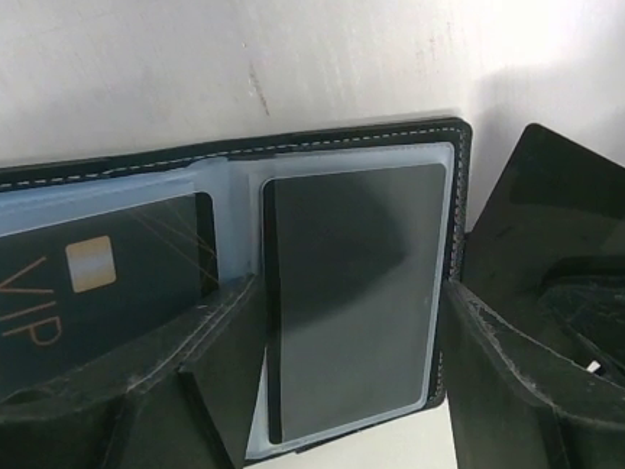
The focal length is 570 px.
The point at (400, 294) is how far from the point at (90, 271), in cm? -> In the real scene, the point at (90, 271) and the point at (400, 294) are separated by 8.6 cm, point to point.
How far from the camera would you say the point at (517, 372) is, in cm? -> The estimated depth of the point at (517, 372) from the camera is 8.2 cm.
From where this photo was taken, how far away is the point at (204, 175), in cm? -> Relative to the camera, the point at (204, 175) sits at a depth of 13.3 cm.
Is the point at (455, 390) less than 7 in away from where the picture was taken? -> yes
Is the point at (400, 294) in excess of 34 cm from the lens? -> no
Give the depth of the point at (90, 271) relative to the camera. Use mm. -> Measured from the camera, the point at (90, 271) is 128 mm away.
